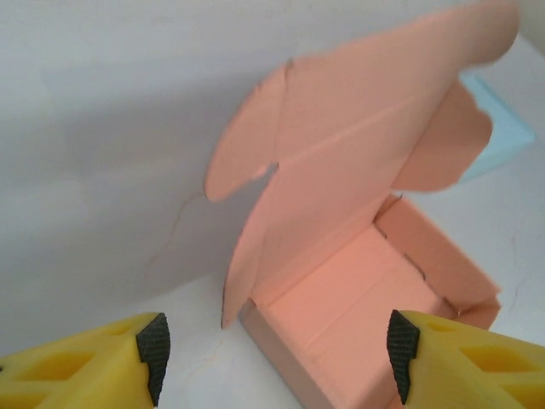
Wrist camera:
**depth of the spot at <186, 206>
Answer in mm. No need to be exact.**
255

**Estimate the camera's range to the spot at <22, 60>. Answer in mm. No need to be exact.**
281

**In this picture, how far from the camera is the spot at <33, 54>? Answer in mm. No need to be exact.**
287

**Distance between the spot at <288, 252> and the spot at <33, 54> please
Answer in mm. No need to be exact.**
284

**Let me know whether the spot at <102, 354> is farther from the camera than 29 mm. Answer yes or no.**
yes

